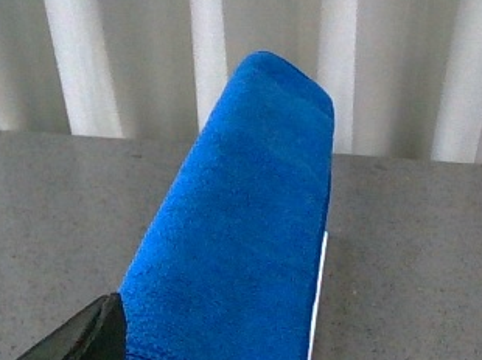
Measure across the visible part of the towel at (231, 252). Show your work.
Actual size ≈ 10.6 cm
Edges: (142, 241), (323, 265)
Size in pixels = √((323 - 142)² + (265 - 241)²) = 183 px
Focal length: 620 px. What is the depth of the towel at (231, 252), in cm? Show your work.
Distance = focal length · actual size / size in pixels = 620 · 10.6 / 183 = 35.9 cm
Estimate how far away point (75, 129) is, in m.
0.755
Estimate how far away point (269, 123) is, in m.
0.449
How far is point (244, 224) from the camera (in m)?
0.352
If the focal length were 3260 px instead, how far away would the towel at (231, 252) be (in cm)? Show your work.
Distance = focal length · actual size / size in pixels = 3260 · 10.6 / 183 = 188.8 cm
